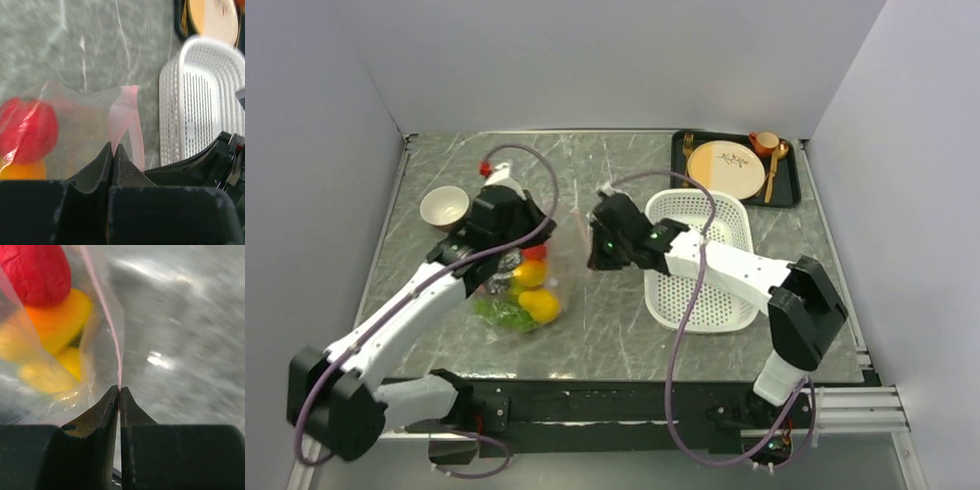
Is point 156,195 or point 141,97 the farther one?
point 141,97

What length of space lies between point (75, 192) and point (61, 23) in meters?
0.346

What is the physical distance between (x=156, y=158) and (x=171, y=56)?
23.2 cm

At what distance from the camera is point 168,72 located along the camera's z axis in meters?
0.373

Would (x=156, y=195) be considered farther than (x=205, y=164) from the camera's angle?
No

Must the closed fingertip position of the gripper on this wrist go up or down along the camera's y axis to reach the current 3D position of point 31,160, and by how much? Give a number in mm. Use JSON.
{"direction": "down", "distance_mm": 26}

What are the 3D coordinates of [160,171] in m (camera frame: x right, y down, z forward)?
(0.043, 0.056, 0.225)

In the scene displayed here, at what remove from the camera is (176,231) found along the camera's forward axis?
29mm

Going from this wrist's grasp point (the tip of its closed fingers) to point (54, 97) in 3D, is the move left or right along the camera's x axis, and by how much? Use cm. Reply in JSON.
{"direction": "left", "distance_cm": 10.2}

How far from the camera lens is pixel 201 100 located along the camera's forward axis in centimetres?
49.1

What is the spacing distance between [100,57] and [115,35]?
0.057 m

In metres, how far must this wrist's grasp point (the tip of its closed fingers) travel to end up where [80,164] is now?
0.192

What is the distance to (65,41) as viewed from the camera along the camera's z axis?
12.89 inches

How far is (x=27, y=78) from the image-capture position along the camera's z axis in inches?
11.60

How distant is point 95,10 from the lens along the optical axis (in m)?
0.358

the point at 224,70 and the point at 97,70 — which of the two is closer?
the point at 97,70

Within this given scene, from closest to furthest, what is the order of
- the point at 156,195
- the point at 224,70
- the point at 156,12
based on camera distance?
1. the point at 156,195
2. the point at 156,12
3. the point at 224,70

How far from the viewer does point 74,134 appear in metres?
0.329

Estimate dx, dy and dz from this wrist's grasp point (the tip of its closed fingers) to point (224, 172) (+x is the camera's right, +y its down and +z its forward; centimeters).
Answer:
(9.3, 2.4, 2.1)

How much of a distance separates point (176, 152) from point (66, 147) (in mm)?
185

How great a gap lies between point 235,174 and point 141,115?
9.99 inches

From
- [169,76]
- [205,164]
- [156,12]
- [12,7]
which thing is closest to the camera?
[205,164]

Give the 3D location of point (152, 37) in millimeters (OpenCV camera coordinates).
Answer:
(65, -181, 425)

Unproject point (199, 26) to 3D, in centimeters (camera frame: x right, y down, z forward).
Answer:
(19.0, -23.6, 48.9)

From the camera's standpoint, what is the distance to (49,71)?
12.26 inches

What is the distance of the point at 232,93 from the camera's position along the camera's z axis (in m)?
0.482

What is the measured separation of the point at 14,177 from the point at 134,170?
180mm
